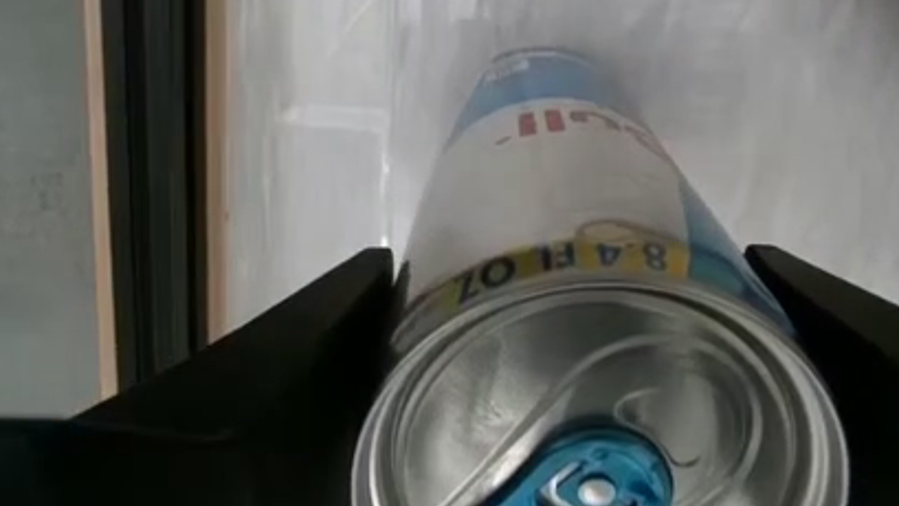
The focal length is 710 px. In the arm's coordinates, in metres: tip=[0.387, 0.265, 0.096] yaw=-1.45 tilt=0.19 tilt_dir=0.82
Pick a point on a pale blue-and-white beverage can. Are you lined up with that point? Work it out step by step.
Pale blue-and-white beverage can: pixel (585, 333)
Going straight down, the gripper lands at: (557, 276)
Gap right in the image ≈ 0.004 m
Gap up in the image ≈ 0.010 m (as if seen from straight overhead; perspective puts the point's pixel below the landing spot)
Image right, in the arm's axes = (cos(yaw), sin(yaw)) = (cos(-1.45), sin(-1.45)) = (0.121, -0.993)
Image up, in the arm's axes = (-sin(yaw), cos(yaw)) = (0.993, 0.121)
Move = gap right * image right + gap up * image up = 0.004 * (0.121, -0.993) + 0.010 * (0.993, 0.121) = (0.010, -0.003) m
Goal = tip + move = (0.387, 0.265) + (0.010, -0.003) = (0.397, 0.262) m
Length of the move = sqrt(0.010^2 + (-0.003)^2) = 0.010 m
Lined up (within 0.02 m)? 0.010 < 0.02, so yes
